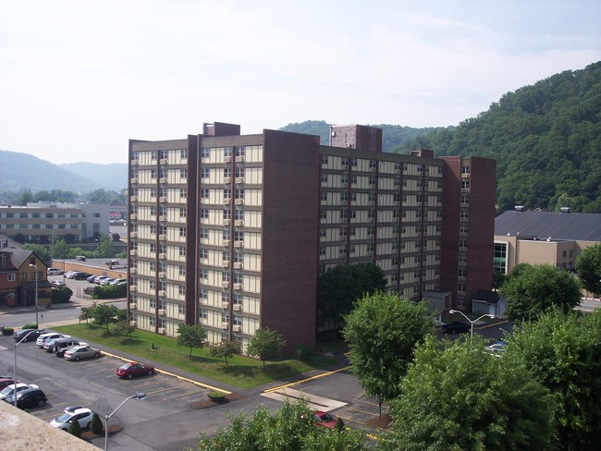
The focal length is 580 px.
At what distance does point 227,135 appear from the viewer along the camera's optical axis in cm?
6706

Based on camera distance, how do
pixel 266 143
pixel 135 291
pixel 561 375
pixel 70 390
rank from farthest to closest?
pixel 135 291, pixel 266 143, pixel 70 390, pixel 561 375

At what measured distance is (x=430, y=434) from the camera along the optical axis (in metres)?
25.8

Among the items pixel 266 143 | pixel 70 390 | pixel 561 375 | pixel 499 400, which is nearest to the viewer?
pixel 499 400

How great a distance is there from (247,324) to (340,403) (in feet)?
50.0

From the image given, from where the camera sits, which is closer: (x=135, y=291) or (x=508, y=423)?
(x=508, y=423)

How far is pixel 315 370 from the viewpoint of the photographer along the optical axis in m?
56.2

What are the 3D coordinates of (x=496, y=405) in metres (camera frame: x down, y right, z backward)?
(8.04, 8.74, -26.05)

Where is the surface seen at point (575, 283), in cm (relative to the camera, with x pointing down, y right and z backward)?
(670, 3191, -6762)

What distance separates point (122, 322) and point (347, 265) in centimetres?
2624

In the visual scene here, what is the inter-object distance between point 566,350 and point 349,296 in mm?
32788

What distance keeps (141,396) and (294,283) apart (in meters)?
26.1

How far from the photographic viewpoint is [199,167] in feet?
212

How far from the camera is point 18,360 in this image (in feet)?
186

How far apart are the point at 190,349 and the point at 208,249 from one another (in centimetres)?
1112

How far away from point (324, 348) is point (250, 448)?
41.4 meters

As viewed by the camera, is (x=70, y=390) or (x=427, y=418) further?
(x=70, y=390)

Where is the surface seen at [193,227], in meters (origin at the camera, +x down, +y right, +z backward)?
(0.26, -12.11, -66.12)

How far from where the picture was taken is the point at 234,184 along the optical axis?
200 feet

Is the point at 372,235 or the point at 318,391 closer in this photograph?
the point at 318,391

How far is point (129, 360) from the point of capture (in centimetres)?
5734

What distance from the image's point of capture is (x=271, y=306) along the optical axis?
192 feet

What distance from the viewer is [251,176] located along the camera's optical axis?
194 feet
